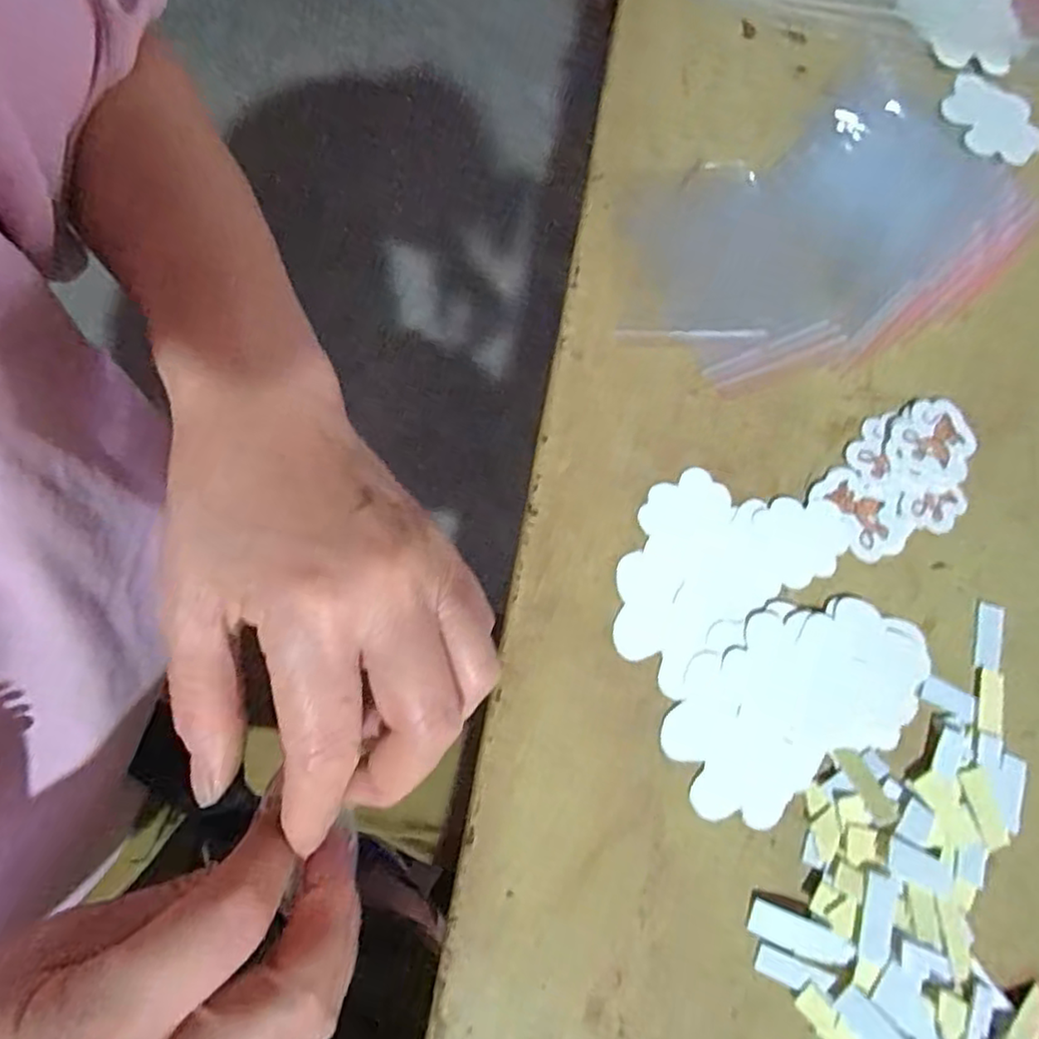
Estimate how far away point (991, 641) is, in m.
0.28
